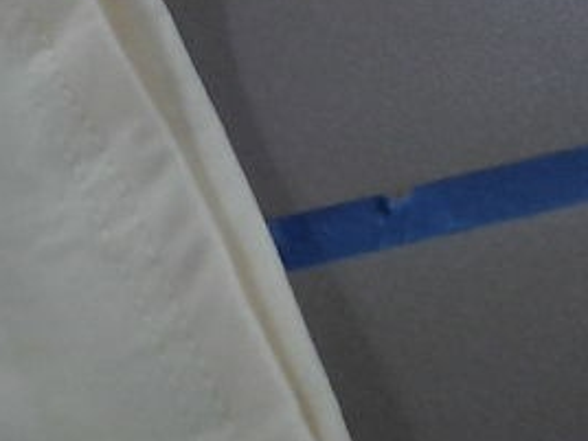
Query: Depth estimate for the surface at (178, 354), please.
1. 7.8 centimetres 2. 37.7 centimetres 3. 17.1 centimetres 4. 3.5 centimetres
Result: 3. 17.1 centimetres
Query: Find the depth of the surface at (398, 27).
1. 27.1 centimetres 2. 38.7 centimetres 3. 13.3 centimetres 4. 19.0 centimetres
Result: 4. 19.0 centimetres
Query: Kindly provide the distance between the surface at (172, 286) and the surface at (189, 229). Answer in cm.
Result: 1.0 centimetres
Query: camera to the surface at (189, 229) distance pls
1. 17.5 centimetres 2. 37.8 centimetres
Result: 1. 17.5 centimetres
